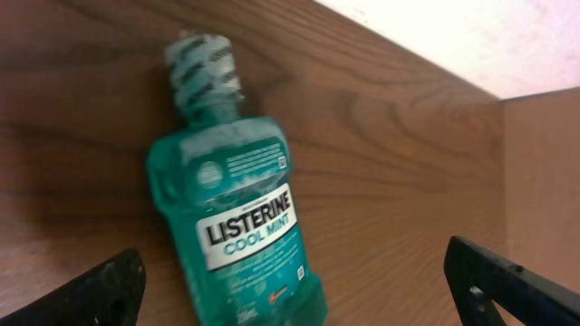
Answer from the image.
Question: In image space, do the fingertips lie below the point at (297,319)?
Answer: No.

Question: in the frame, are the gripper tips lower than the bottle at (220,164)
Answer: Yes.

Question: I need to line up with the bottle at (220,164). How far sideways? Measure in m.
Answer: Best guess: 0.028 m left.

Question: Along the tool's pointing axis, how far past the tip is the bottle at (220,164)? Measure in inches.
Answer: Close to 1.6 in.

